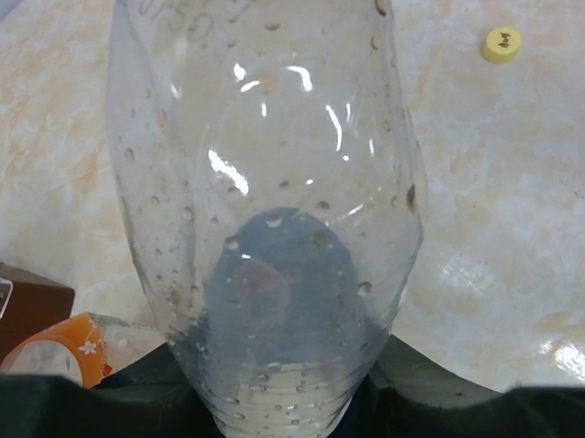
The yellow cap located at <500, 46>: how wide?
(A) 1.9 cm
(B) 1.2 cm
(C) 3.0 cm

C

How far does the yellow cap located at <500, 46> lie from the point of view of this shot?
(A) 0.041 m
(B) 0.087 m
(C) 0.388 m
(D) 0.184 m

C

